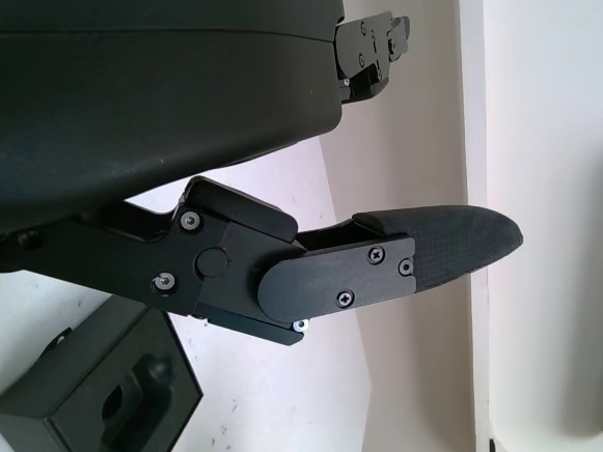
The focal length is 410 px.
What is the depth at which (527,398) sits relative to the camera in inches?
32.65

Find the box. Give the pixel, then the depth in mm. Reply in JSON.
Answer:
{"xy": [100, 395], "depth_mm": 188}

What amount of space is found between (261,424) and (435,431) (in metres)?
0.682

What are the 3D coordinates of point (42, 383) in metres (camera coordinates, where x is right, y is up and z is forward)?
(-0.114, -0.069, 0.180)

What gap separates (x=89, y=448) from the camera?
18.2 cm

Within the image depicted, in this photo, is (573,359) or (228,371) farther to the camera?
(573,359)

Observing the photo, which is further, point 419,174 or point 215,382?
point 419,174

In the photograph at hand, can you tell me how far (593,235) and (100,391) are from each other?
72.5 centimetres

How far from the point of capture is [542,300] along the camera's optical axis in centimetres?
72.0

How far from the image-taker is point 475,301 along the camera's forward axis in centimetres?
69.3

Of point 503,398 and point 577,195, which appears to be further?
point 503,398

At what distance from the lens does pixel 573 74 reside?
54.9 centimetres

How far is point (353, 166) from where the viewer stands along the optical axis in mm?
686

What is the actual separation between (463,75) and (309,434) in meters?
0.533

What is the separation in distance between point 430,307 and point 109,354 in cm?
68.6

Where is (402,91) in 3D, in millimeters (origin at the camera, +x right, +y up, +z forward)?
(153, 204, 610)

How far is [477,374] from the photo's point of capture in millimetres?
763

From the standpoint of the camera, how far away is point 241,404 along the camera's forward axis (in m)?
0.389
